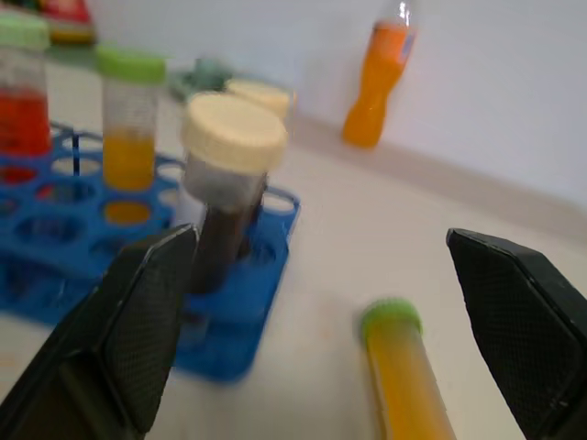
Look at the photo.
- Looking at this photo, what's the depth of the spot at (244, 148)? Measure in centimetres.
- Somewhere near 11.5 cm.
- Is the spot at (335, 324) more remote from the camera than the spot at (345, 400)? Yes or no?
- Yes.
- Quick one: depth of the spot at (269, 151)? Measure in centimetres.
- I'd say 11.9 cm.
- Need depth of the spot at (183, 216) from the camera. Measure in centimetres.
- That's 14.1 cm.
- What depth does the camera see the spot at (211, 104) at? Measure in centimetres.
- About 13.0 cm from the camera.
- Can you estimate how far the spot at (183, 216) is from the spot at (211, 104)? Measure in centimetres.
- I'd say 4.4 cm.
